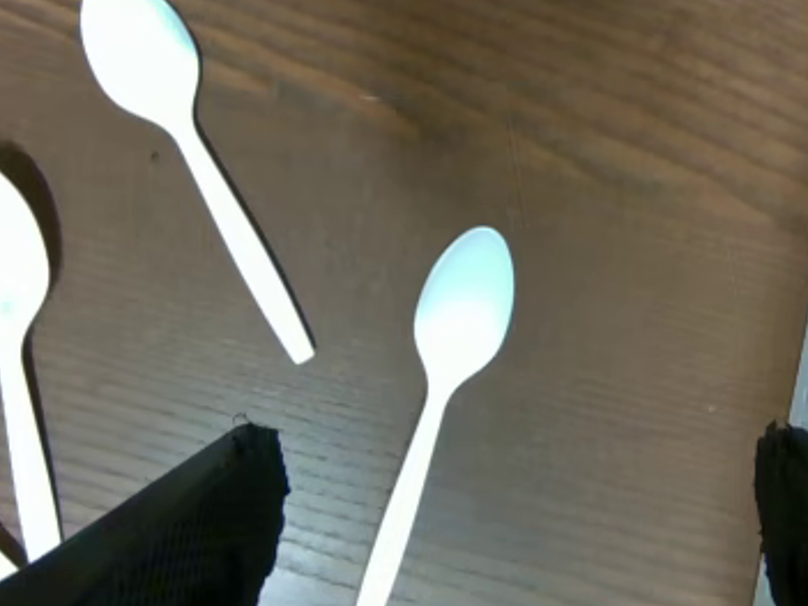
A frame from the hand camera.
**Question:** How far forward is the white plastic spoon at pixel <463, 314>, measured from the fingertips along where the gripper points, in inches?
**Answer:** Something like 7.1 inches.

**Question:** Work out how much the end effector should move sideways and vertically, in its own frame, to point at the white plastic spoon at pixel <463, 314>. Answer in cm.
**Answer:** Go 1.9 centimetres left and 10.1 centimetres down.

